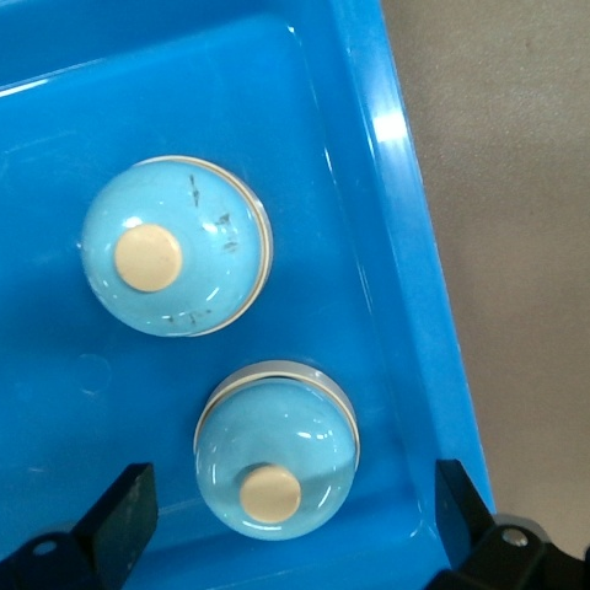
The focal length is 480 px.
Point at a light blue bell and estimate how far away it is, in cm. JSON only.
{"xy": [277, 449], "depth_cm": 15.9}
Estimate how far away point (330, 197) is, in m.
0.179
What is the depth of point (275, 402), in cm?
16.5
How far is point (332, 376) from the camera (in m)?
0.192
